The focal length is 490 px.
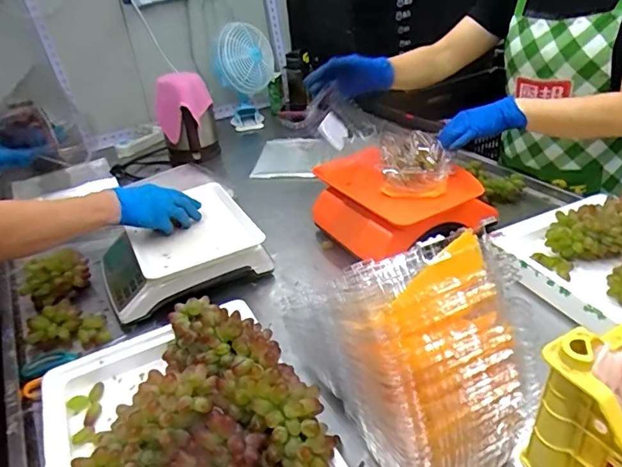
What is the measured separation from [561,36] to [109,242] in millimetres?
966

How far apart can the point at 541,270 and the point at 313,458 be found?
19.92 inches

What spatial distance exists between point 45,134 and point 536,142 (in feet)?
3.32

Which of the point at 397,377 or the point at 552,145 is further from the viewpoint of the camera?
the point at 552,145

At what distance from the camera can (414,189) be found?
86.7 cm

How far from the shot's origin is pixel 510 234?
87.9 cm

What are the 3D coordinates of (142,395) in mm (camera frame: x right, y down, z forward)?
(-193, 186, 562)

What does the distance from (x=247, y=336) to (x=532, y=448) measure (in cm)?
36.4

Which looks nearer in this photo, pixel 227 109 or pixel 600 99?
pixel 600 99

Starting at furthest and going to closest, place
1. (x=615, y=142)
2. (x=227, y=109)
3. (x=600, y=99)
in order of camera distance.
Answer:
(x=227, y=109)
(x=615, y=142)
(x=600, y=99)

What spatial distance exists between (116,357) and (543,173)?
94.0cm

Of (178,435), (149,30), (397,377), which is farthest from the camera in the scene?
(149,30)

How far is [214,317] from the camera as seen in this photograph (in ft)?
2.21

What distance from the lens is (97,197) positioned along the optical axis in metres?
0.78

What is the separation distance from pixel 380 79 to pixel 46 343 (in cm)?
78.9

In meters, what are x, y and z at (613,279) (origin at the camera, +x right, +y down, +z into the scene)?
(0.464, 0.071, 0.751)

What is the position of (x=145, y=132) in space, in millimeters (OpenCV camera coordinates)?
(-481, -294, 1423)

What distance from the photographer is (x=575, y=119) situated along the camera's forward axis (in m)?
0.87

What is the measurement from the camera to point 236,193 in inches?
47.82

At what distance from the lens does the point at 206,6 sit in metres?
1.36

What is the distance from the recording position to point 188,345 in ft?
2.16

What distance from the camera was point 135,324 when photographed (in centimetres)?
82.7

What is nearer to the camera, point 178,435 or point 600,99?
point 178,435
